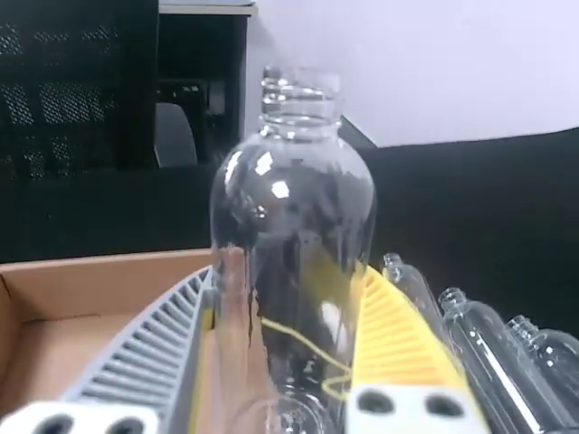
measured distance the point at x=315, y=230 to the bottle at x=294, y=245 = 0.6 cm.
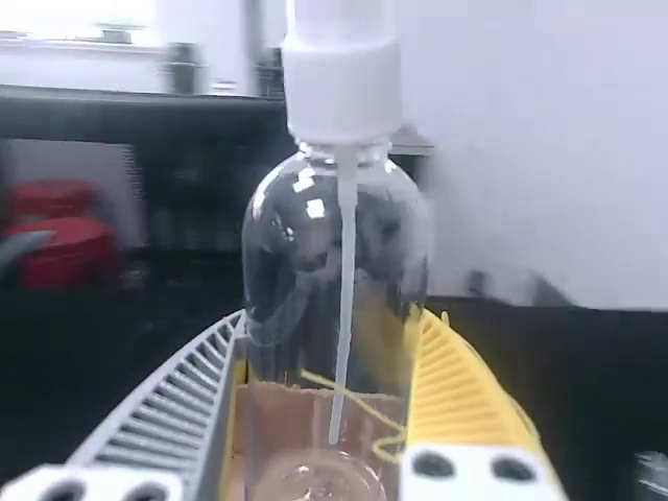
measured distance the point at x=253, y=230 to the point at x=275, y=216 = 0.7 cm.
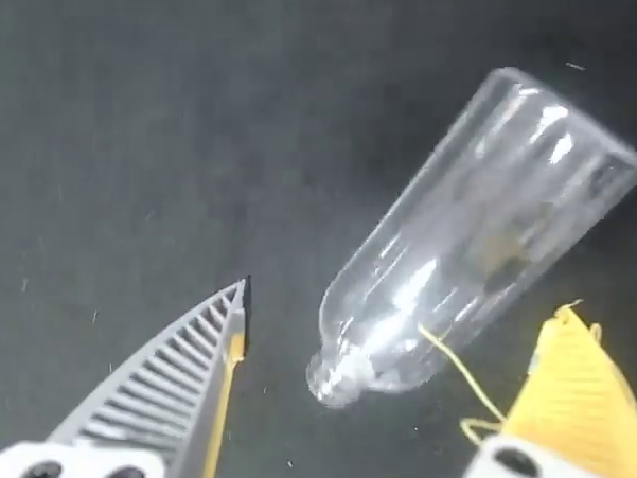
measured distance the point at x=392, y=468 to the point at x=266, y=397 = 5.7 cm.
